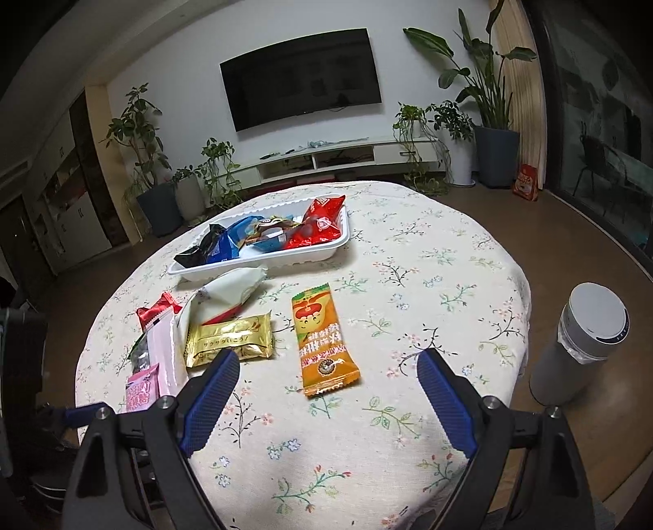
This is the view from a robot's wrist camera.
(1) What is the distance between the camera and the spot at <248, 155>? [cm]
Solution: 217.3 centimetres
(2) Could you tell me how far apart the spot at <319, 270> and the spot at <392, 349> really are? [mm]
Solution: 150 millimetres
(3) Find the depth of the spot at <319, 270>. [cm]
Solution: 31.4 centimetres
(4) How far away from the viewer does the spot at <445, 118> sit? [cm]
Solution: 170.6 centimetres
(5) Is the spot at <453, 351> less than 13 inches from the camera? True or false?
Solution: true
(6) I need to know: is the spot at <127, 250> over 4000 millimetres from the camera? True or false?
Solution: false
